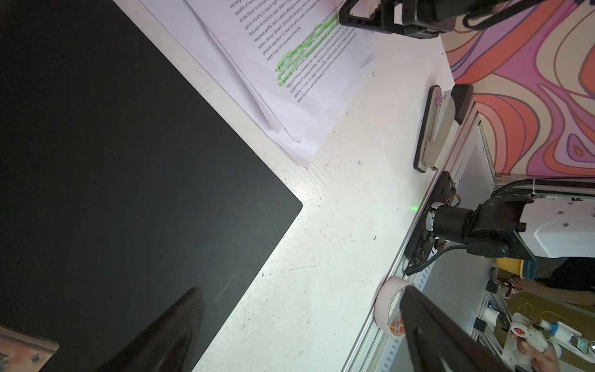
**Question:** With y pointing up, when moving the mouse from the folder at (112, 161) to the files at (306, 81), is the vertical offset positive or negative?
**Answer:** Positive.

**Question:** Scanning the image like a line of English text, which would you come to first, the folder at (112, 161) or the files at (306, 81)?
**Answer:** The folder.

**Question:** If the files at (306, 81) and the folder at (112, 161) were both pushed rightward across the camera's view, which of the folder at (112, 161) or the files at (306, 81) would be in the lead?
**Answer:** The files.

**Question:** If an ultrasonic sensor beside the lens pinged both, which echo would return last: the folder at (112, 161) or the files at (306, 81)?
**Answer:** The files.

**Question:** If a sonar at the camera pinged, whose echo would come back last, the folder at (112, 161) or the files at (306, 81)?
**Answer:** The files.

